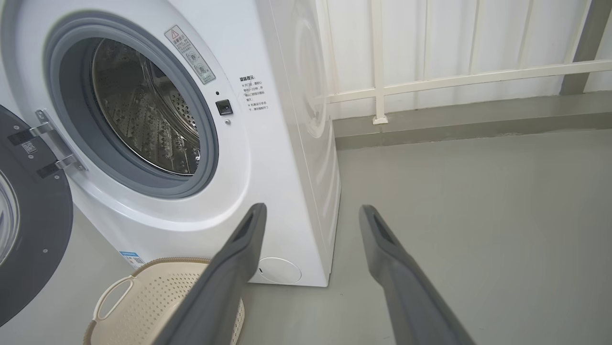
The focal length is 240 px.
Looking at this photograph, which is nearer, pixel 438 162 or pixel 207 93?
pixel 207 93

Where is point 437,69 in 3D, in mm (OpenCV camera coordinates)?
(546, -429, 970)

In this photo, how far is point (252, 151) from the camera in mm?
363

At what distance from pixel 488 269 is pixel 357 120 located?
0.811 metres

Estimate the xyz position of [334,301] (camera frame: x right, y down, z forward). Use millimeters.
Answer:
(63, 288, 522)

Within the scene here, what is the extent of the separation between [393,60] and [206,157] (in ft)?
2.948

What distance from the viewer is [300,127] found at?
0.388m

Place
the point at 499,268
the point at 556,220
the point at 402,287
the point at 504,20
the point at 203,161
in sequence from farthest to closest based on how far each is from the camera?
the point at 504,20
the point at 556,220
the point at 499,268
the point at 203,161
the point at 402,287

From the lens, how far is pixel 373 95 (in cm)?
102.4

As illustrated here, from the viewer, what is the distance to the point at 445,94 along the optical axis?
1050mm

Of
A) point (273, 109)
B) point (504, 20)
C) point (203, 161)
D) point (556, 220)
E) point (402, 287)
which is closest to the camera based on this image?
point (402, 287)

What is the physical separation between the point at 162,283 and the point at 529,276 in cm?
83.1

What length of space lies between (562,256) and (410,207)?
33.9 cm

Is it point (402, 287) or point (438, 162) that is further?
point (438, 162)

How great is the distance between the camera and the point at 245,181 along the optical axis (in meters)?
0.405

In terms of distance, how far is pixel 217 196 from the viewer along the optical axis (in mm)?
454

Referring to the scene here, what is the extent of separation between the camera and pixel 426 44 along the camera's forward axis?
0.912m

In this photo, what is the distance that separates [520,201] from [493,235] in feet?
0.542

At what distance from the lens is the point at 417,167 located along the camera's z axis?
0.865 metres

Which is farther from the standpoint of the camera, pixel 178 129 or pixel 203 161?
pixel 178 129

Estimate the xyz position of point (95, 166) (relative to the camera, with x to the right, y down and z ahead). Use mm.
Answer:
(-448, -12, 481)

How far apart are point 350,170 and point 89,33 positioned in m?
0.820

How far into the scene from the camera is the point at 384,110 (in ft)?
3.697
